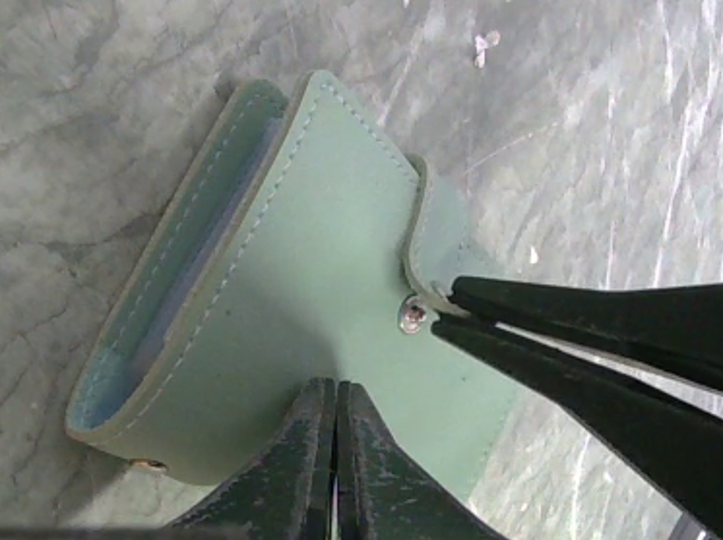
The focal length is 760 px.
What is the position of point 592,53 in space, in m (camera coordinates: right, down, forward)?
(0.072, -0.068, 0.241)

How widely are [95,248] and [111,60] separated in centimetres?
3.2

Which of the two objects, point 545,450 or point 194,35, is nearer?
point 194,35

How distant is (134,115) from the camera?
0.13 metres

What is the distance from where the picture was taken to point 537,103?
223mm

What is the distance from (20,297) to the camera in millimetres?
122

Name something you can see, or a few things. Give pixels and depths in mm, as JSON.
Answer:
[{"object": "small stud", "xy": [409, 316], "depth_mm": 165}]

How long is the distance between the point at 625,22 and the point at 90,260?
0.650 feet

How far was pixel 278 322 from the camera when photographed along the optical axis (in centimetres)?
13.8

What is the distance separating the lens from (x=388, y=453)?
105 millimetres

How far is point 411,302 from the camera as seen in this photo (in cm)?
16.5

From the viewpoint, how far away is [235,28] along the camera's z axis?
0.473ft

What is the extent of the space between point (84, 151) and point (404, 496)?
7.9cm

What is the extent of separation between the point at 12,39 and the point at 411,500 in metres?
0.09

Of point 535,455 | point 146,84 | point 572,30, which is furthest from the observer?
point 535,455

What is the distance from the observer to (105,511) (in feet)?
0.46

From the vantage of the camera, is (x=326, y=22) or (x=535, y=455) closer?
(x=326, y=22)

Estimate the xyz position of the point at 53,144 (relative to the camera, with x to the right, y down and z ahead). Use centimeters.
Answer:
(-5.0, -2.0, 12.2)
